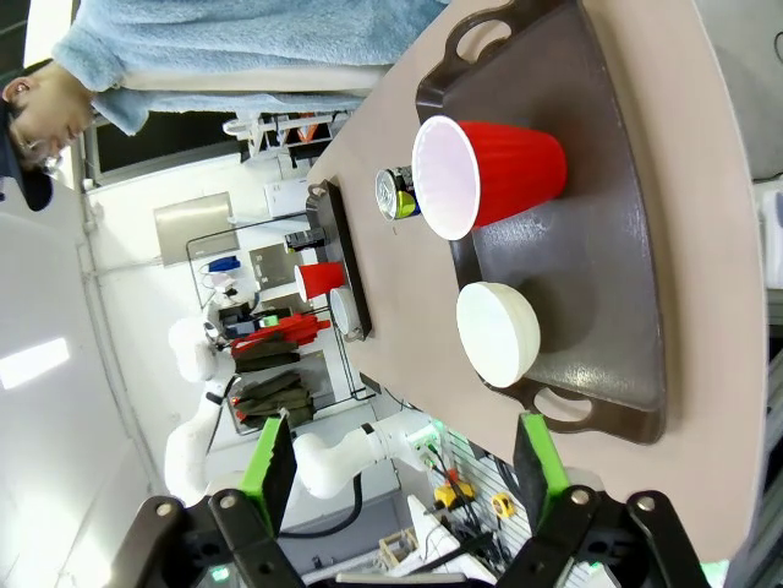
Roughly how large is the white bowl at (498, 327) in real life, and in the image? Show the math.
Actual size ≈ 10.3 cm
Edges: (476, 284), (522, 376)
Size in pixels = sqrt((522 - 476)^2 + (376 - 284)^2) = 103 px
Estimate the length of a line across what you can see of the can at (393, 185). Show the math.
Actual size ≈ 6.8 cm
Edges: (390, 168), (401, 217)
Size in pixels = sqrt((401 - 390)^2 + (217 - 168)^2) = 50 px
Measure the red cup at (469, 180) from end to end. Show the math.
Actual size ≈ 12.9 cm
Edges: (412, 172), (559, 194)
Size in pixels = sqrt((559 - 412)^2 + (194 - 172)^2) = 149 px
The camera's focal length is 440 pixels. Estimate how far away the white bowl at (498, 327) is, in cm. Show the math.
Depth = focal length * actual size / size in pixels = 440 * 10.3 / 103 = 44.0 cm
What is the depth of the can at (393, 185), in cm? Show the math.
Depth = focal length * actual size / size in pixels = 440 * 6.8 / 50 = 59.8 cm
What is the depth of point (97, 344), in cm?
349.7
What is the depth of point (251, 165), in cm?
428.7
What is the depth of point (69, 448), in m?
2.462
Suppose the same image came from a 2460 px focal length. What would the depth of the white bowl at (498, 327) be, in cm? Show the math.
Depth = focal length * actual size / size in pixels = 2460 * 10.3 / 103 = 246.0 cm
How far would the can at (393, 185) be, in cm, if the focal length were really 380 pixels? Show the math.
Depth = focal length * actual size / size in pixels = 380 * 6.8 / 50 = 51.7 cm
